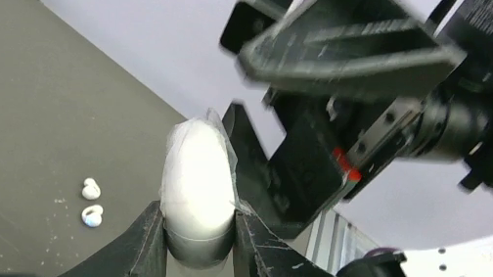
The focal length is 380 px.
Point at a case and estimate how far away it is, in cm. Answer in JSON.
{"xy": [198, 182], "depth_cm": 12.8}
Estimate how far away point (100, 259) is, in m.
0.089
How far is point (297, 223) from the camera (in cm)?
20.9
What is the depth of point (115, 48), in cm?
77.1
